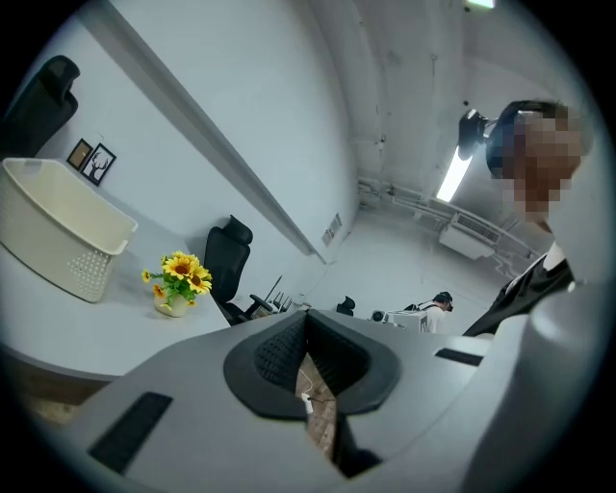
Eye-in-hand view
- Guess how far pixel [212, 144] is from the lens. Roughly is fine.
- about 766 millimeters
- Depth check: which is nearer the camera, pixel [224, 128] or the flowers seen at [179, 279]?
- the flowers seen at [179, 279]
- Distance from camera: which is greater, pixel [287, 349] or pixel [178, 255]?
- pixel [178, 255]
